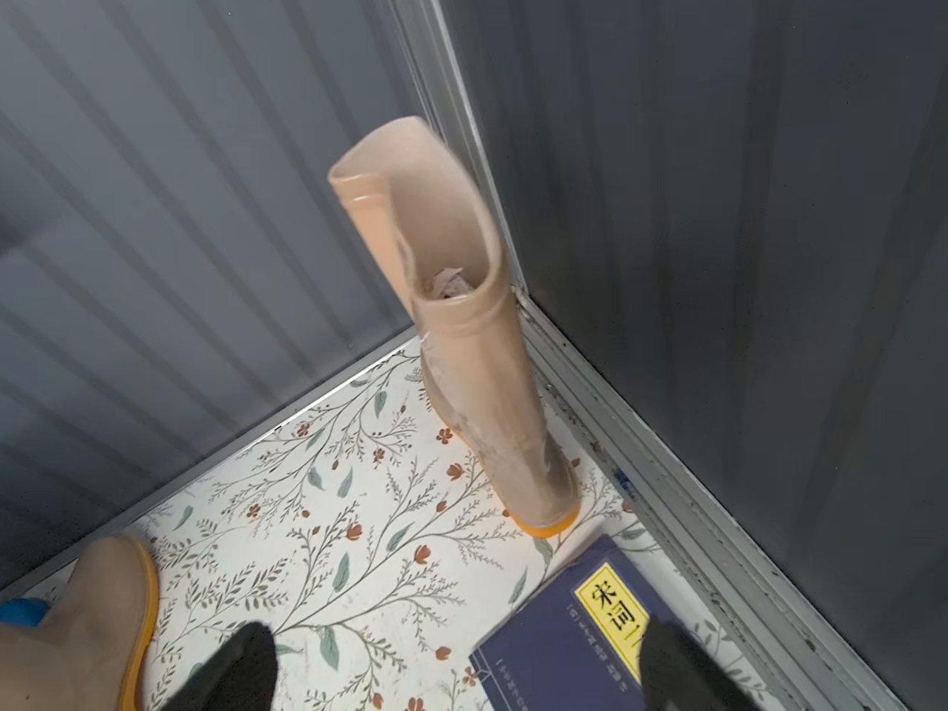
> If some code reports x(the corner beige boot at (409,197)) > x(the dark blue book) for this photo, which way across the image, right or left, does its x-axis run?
left
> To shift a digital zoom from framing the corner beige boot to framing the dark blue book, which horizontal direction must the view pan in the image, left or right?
right
